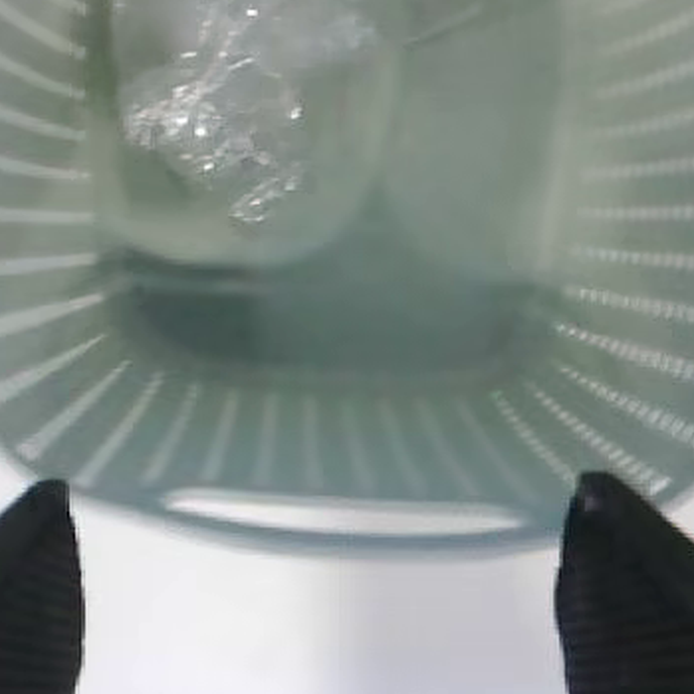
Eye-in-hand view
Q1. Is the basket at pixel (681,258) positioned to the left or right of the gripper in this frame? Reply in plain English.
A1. In the photo, the basket at pixel (681,258) is found to the right of the gripper.

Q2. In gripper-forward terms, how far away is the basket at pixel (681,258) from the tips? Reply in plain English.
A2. Only counting the approach direction, the basket at pixel (681,258) is forward of the fingertip plane by 0.101 m.

